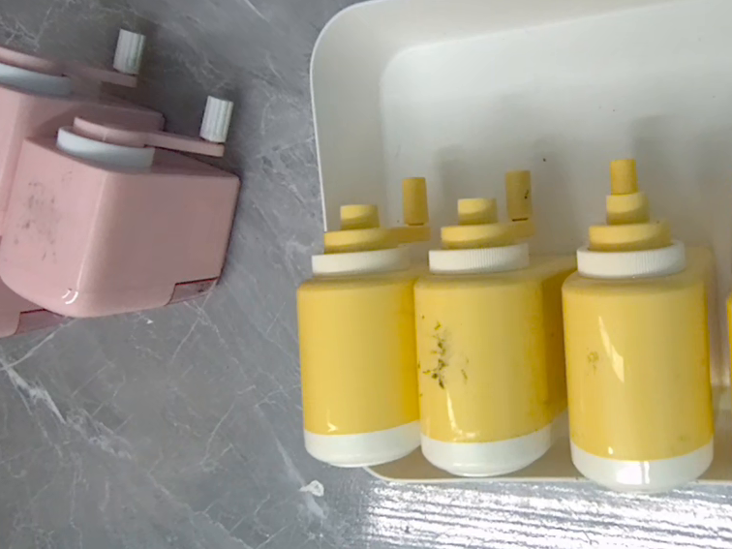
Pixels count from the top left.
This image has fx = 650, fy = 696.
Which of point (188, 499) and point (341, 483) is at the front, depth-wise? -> Point (341, 483).
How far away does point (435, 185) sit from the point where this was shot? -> 0.31 m.
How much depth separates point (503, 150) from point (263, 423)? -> 0.09 m.
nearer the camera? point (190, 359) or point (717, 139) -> Point (717, 139).
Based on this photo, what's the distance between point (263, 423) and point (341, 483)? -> 0.05 m.
